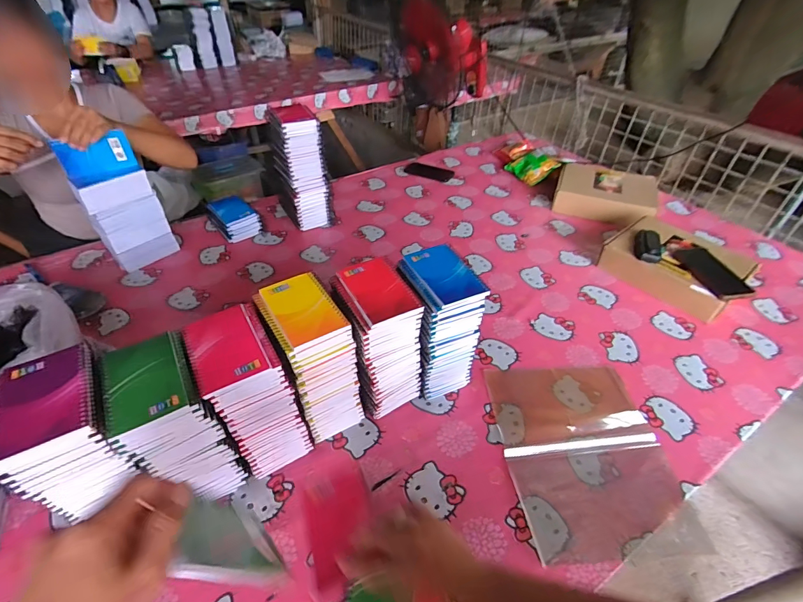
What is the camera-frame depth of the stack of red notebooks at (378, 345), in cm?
65.5
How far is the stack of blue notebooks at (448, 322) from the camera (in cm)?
68.4
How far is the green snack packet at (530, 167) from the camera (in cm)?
132.1
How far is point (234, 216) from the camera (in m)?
1.058
